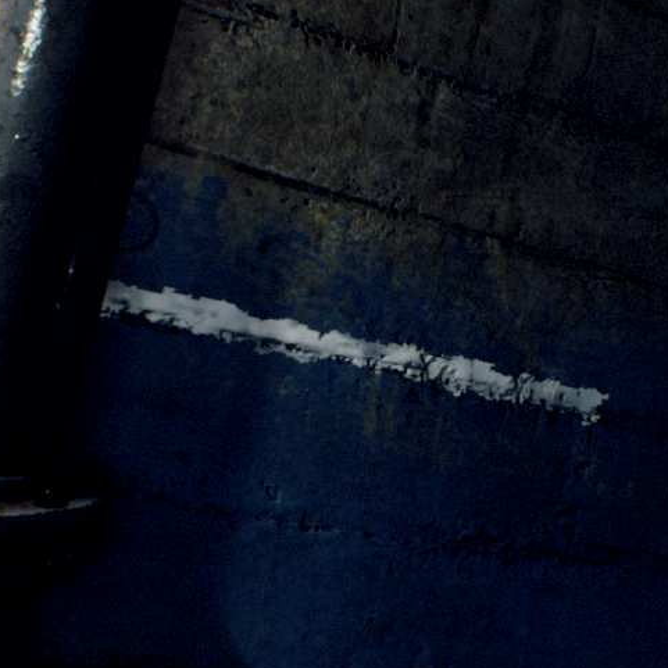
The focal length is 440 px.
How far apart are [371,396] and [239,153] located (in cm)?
56

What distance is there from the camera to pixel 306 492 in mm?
868

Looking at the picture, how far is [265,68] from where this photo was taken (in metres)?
0.97

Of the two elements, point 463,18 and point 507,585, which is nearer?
point 507,585

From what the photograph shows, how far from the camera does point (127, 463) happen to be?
83cm

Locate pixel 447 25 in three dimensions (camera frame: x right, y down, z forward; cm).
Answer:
(26, -69, 104)

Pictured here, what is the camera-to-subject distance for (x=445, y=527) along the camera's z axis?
0.89 metres

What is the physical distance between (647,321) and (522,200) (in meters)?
0.42

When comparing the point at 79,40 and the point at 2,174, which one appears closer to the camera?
the point at 2,174

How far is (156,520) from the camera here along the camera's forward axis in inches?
32.6

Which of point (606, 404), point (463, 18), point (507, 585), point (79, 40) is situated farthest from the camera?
point (463, 18)

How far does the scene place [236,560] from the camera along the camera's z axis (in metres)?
0.83

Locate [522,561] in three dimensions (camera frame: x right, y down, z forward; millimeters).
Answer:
(411, 495, 906)

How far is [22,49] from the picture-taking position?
72cm

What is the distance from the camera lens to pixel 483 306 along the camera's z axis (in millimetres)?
968

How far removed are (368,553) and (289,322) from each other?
49 cm

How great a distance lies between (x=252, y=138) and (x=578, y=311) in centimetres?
81

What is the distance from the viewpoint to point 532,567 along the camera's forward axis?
2.98 feet

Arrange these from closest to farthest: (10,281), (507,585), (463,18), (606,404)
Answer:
(10,281) < (507,585) < (606,404) < (463,18)

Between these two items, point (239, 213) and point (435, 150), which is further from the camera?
point (435, 150)

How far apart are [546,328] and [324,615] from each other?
77cm

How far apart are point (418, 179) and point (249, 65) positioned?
1.36ft

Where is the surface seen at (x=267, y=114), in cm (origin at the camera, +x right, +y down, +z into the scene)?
(-13, -45, 96)
